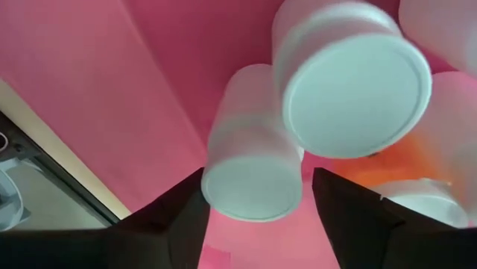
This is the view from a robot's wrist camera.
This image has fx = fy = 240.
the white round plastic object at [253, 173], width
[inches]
1.3
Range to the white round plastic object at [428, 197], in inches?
3.3
